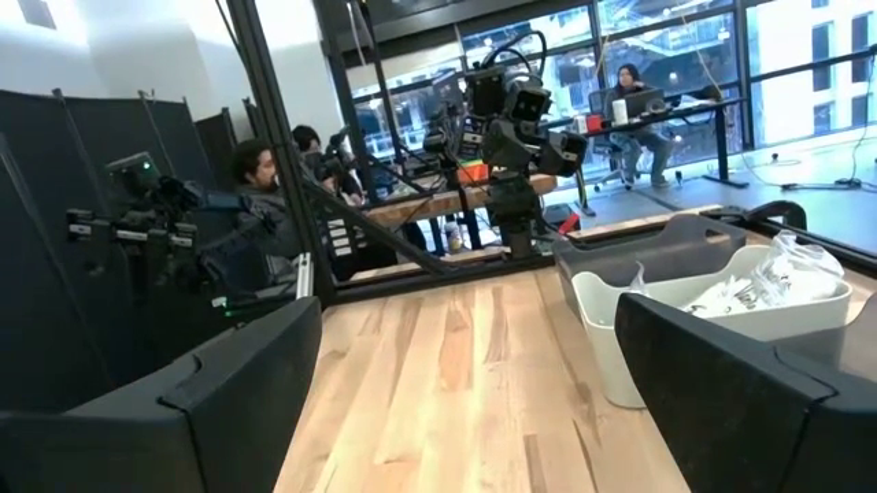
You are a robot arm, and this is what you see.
Input: To point my fingers straight at the white bin near column 772, row 323, up or down in my image?
Output: Down
Input: What is the projected distance from the fingertips to the white bin near column 772, row 323 along the approach direction? Roughly is fine.
Output: 8 inches
Input: Compared with the jaws, is the white bin near column 772, row 323 on the left or the right?
Output: Right
